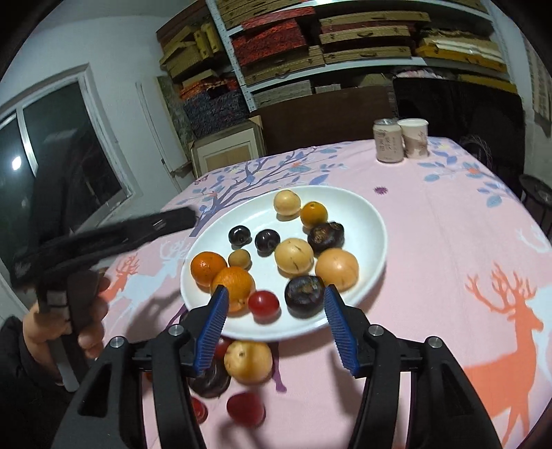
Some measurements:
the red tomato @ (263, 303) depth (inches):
7.3
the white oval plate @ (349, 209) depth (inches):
10.9
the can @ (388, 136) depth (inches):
14.3
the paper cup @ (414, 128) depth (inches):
13.2
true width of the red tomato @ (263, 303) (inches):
1.2
